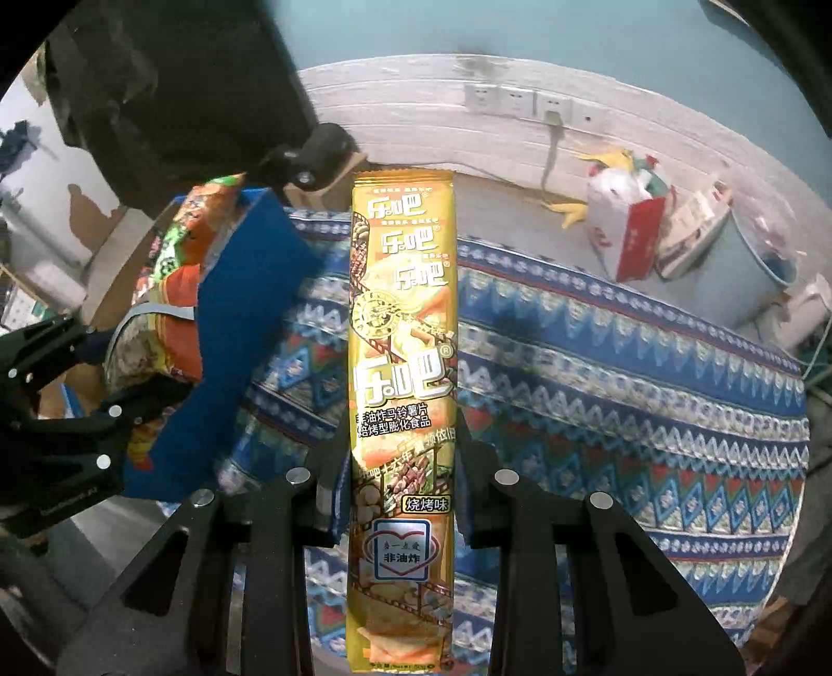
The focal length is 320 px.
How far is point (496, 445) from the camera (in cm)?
24.1
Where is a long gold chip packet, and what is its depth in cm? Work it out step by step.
Pixel: (403, 238)
Endpoints: (350, 420), (454, 421)
Size in the image = sqrt((454 - 350)^2 + (421 - 420)^2) = 104 px
Real size ≈ 3.2 cm
Depth = focal length * real size / size in the image = 320 * 3.2 / 104 = 9.8 cm
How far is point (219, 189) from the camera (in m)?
0.248
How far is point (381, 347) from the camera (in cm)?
9.9
